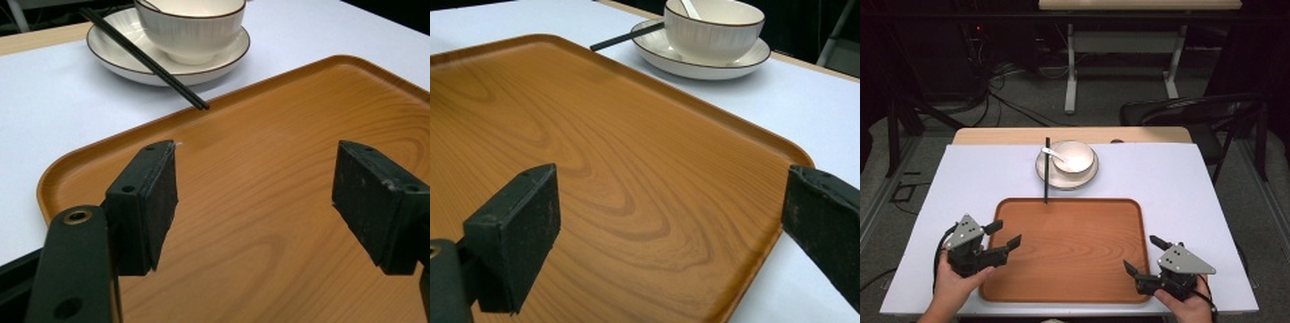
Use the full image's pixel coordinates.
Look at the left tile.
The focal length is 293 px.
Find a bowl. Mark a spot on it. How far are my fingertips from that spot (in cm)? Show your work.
Where the fingertips would meet: at (262, 166), depth ≈ 11.2 cm
Bowl: at (189, 27), depth ≈ 27.1 cm
Ahead = object depth - fingertip depth = 27.1 - 11.2 = 15.9 cm
Right of the fingertips ≈ -5.3 cm
Down from the fingertips ≈ -12.7 cm
Distance = √(ahead² + right² + down²) = √(15.9² + (-5.3)² + (-12.7)²) = 21.0 cm
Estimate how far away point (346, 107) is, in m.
0.309
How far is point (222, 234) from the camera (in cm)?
19.1
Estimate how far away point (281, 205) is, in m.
0.213
